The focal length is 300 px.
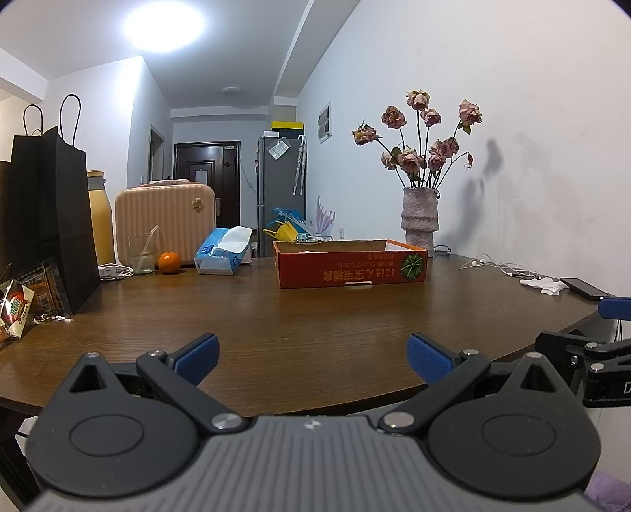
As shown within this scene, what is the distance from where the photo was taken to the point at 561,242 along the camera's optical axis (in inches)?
23.82

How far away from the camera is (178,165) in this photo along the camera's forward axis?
450.7 cm

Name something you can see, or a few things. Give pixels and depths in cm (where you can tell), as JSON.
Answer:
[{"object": "pink case", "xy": [166, 221], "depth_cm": 74.3}, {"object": "shallow red cardboard box", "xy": [349, 264], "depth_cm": 58.9}, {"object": "straw", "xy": [147, 243], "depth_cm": 70.5}, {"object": "tissue pack", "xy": [223, 252], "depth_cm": 67.1}, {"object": "black paper bag", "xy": [51, 213]}, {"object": "orange", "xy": [168, 262], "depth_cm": 69.5}]

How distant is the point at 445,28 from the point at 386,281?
1.166 meters

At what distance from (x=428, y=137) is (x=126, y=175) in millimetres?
2728

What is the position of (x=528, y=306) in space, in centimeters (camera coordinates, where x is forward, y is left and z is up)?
(43.1, -39.1, -7.9)

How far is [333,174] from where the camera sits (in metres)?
2.477

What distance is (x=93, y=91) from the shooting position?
2108 millimetres

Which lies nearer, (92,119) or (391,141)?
(391,141)

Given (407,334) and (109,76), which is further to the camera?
(109,76)

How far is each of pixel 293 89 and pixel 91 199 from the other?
351.4 cm

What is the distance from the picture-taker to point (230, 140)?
466.8 cm

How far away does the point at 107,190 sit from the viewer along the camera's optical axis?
237.3 centimetres

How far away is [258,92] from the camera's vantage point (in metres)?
3.830

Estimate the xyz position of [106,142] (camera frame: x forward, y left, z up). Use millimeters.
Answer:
(2285, 2138, 1236)

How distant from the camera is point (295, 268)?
22.52 inches

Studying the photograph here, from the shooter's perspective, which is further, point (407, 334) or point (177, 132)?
point (177, 132)

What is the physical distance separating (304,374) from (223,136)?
16.941 feet
